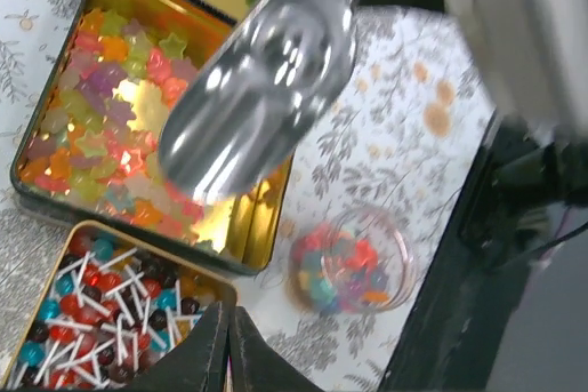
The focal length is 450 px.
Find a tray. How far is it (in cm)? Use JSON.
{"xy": [230, 236], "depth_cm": 35.0}
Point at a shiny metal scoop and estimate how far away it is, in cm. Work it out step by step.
Position in the image: (284, 62)
Edges: (218, 50), (311, 126)
Size in pixels = √((311 − 218)² + (126 − 50)²) = 120 px
True size ≈ 6.1 cm
Depth = focal length × true size / size in pixels = 450 × 6.1 / 120 = 22.9 cm
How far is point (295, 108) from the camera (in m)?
0.226
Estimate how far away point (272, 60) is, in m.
0.216
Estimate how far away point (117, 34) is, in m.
0.327
